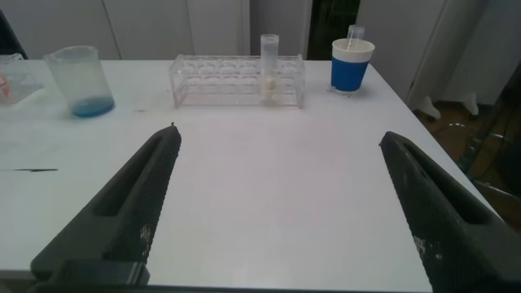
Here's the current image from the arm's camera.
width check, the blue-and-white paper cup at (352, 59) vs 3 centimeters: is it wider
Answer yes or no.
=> Yes.
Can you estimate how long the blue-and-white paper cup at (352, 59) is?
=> 9.8 centimeters.
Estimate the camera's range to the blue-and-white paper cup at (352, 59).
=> 48.1 centimeters.
